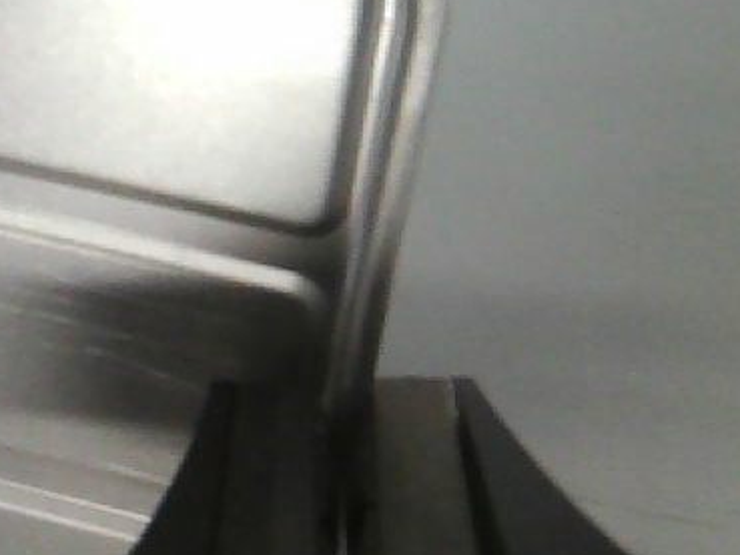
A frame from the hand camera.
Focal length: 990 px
The depth of the tray located at (33,95) is 0.124m.
From where the picture was taken, the spot at pixel (105,407) is about 0.137m away.
Of the two, the spot at pixel (29,477) and the spot at pixel (392,9), the one nearest the camera is the spot at pixel (392,9).
The spot at pixel (321,383) sits 0.127m from the camera.
The spot at pixel (367,167) is at a depth of 0.125m.
The z-distance from the camera to the spot at pixel (301,229) is 0.128m.
The distance from the camera to the spot at pixel (23,457) is 0.142m.
